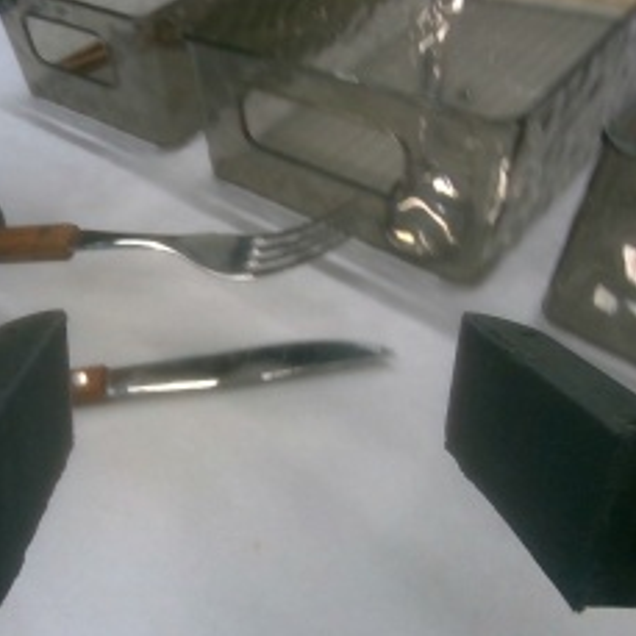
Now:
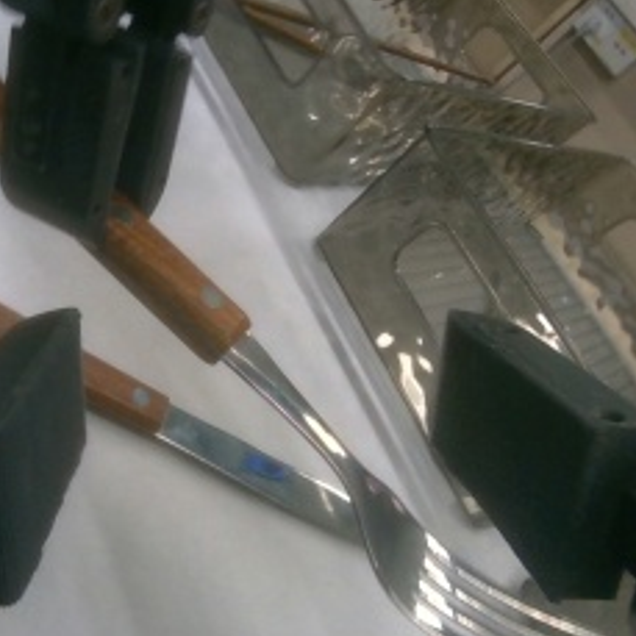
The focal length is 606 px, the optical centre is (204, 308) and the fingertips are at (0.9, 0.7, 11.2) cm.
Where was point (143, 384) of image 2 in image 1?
[81, 369]
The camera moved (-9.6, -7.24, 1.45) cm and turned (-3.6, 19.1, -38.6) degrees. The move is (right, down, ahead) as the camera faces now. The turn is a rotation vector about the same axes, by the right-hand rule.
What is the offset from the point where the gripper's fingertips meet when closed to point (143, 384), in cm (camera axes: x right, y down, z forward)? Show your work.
Match in image 1: (81, 369)
Lens distortion: small
Without the rotation = (81, 369) rotated by (3.6, -19.1, 38.6) degrees = (-138, 164)
Disparity in x = -138 - 143 = -281 px
Pixels from centre = -138 - 204 = -342 px
Depth = (focal length × move right - pixels from centre × move ahead) / disparity = (606 × (-9.6) - (-342) × 1.45) / (-281) = (-5817.6 - (-495.9)) / (-281) = -5321.7 / (-281) = 18.9 cm
Right of the camera = (x - centre x) × depth / focal length = (143 - 204) × 18.9 / 606 = -1.9 cm
Down from the camera = (y - centre y) × depth / focal length = (384 - 308) × 18.9 / 606 = 2.4 cm
From the fingertips = (right, down, depth) - fingertips = (-1.9, 2.4, 18.9) - (0.9, 0.7, 11.2) = (-2.8, 1.7, 7.7) cm
Would closing now pinch that exact spot? no
